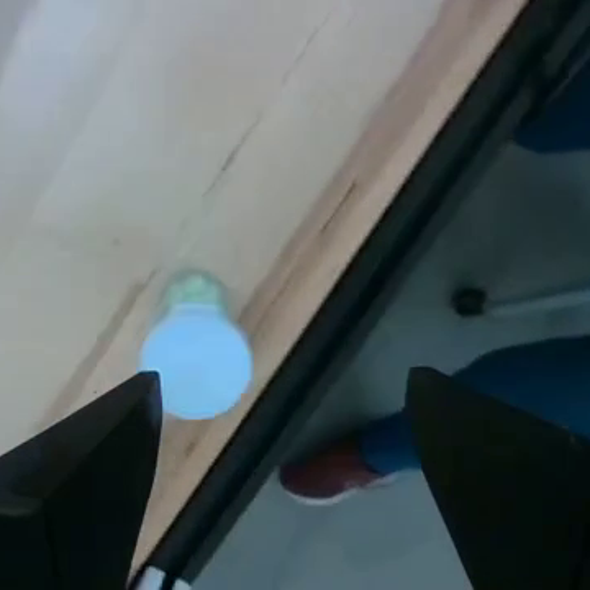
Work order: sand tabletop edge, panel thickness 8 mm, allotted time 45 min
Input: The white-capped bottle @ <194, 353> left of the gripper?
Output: yes
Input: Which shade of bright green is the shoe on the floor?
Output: It isn't green; it's dark red.
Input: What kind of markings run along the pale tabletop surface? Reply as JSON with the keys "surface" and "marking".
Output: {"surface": "tabletop", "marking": "dark wood-grain streaks"}
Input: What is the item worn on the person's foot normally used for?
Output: It is a shoe, used to protect and cushion the foot when walking.
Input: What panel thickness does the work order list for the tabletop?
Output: 8 mm
